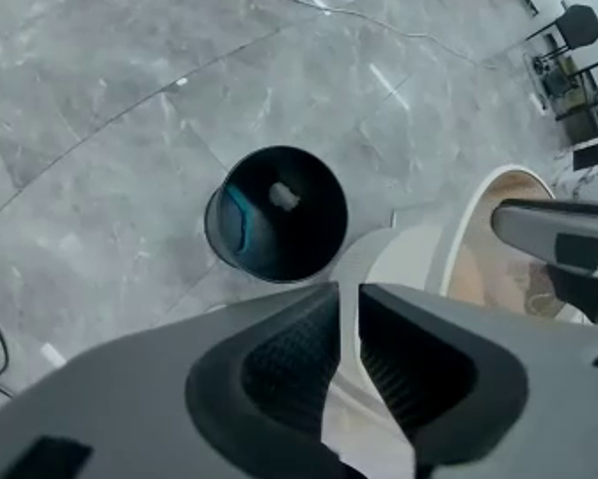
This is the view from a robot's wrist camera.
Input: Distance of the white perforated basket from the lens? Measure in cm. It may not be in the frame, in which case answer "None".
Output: None
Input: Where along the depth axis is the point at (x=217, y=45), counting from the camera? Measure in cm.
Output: 58.2 centimeters
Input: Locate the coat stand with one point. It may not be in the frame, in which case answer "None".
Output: None
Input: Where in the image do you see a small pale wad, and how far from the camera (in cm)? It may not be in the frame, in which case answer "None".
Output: (x=286, y=197), 62.5 centimeters
